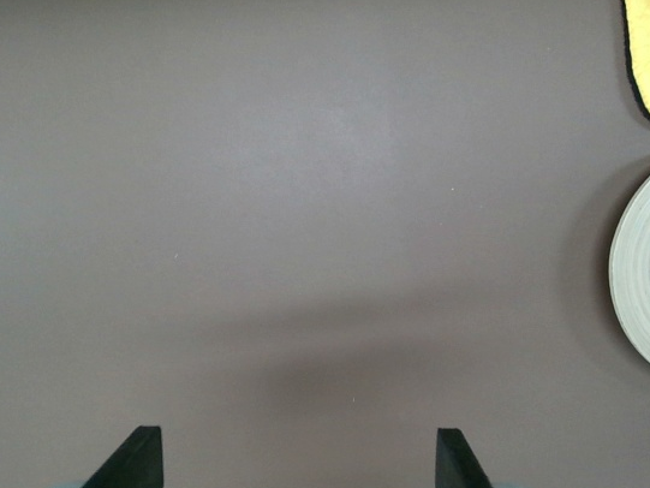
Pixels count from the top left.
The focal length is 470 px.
> Does the spot at 15,107 lie beyond 130 centimetres of the camera? Answer yes or no.
No.
> Does the spot at 266,411 lie beyond 30 centimetres of the camera? Answer yes or no.
Yes.
> Does the spot at 28,450 lie beyond 100 centimetres of the camera? Answer yes or no.
No.
> Does the spot at 281,421 lie beyond 26 centimetres of the camera? Answer yes or no.
Yes.
